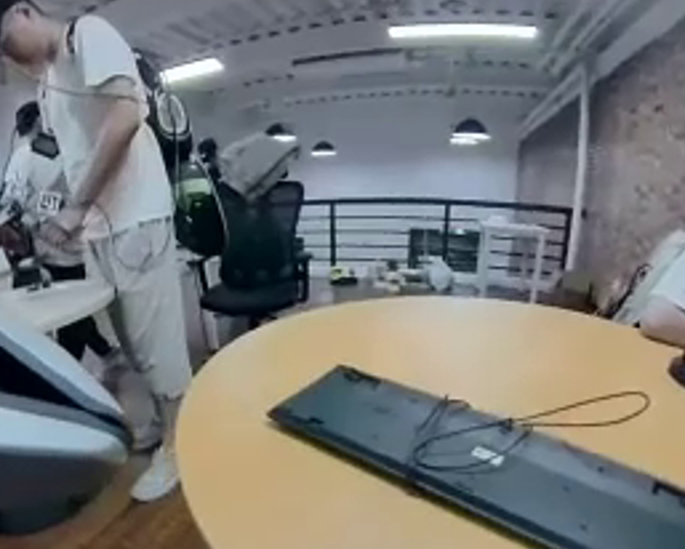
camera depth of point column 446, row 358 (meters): 0.63
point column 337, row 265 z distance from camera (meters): 5.73
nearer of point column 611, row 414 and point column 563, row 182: point column 611, row 414
